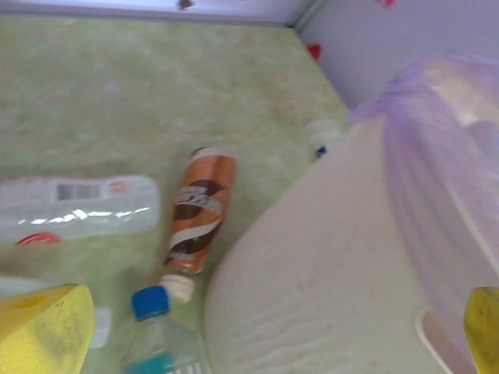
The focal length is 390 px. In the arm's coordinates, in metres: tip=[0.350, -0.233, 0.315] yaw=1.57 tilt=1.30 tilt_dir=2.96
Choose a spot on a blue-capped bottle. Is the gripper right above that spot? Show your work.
Blue-capped bottle: pixel (161, 358)
Going straight down, the gripper lands: below the image
Error right in the image ≈ 0.055 m
Error up in the image ≈ 0.044 m
Image right, in the arm's axes = (cos(yaw), sin(yaw)) = (cos(1.57), sin(1.57)) = (0.001, 1.000)
Image up, in the arm's axes = (-sin(yaw), cos(yaw)) = (-1.000, 0.001)
Move = error right * image right + error up * image up = 0.055 * (0.001, 1.000) + 0.044 * (-1.000, 0.001) = (-0.044, 0.055) m
Target = tip + move = (0.350, -0.233) + (-0.044, 0.055) = (0.306, -0.178) m
Distance to move = sqrt((-0.044)^2 + 0.055^2) = 0.070 m
Lined up (within 0.02 m)? 0.070 >= 0.02, so no
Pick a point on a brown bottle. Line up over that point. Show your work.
Brown bottle: pixel (195, 215)
Going straight down, the gripper lands: below the image
Error right in the image ≈ 0.059 m
Error up in the image ≈ 0.178 m
Image right, in the arm's axes = (cos(yaw), sin(yaw)) = (cos(1.57), sin(1.57)) = (0.001, 1.000)
Image up, in the arm's axes = (-sin(yaw), cos(yaw)) = (-1.000, 0.001)
Move = error right * image right + error up * image up = 0.059 * (0.001, 1.000) + 0.178 * (-1.000, 0.001) = (-0.178, 0.059) m
Target = tip + move = (0.350, -0.233) + (-0.178, 0.059) = (0.172, -0.174) m
Distance to move = sqrt((-0.178)^2 + 0.059^2) = 0.188 m
Lined up before the move (within 0.02 m)? 0.188 >= 0.02, so no
